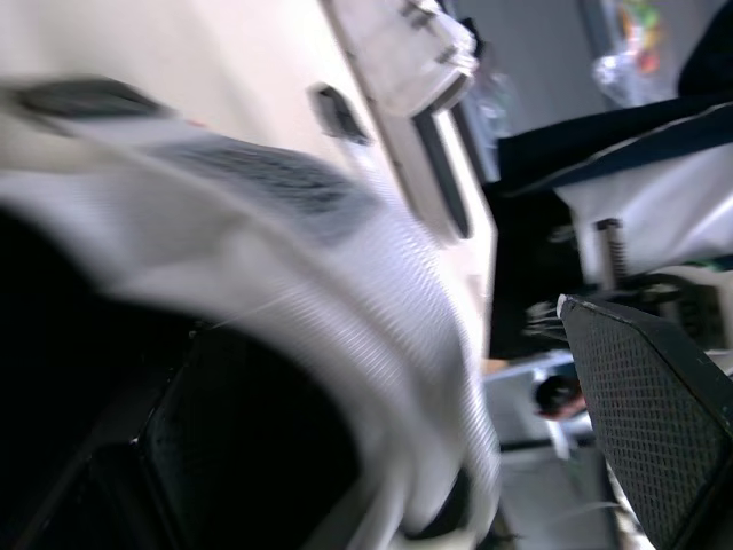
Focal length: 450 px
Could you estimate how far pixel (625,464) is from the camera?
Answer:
Somewhere near 0.08 m.
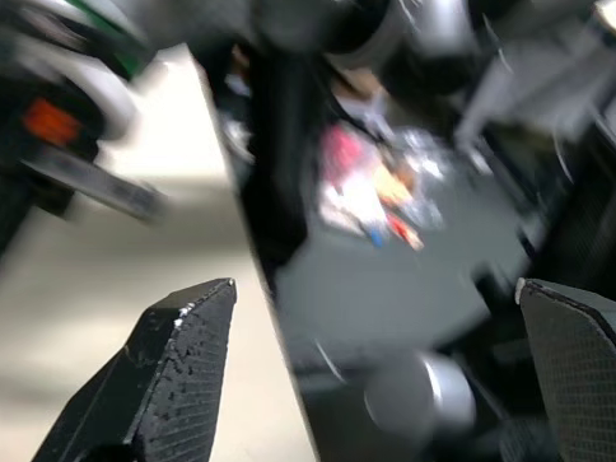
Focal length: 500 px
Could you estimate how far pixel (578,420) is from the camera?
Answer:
Somewhere near 0.08 m.
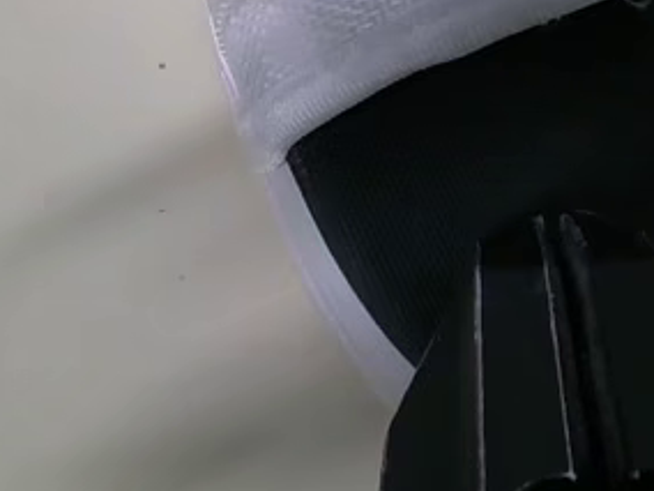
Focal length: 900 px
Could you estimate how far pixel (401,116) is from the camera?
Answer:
Somewhere near 0.10 m.
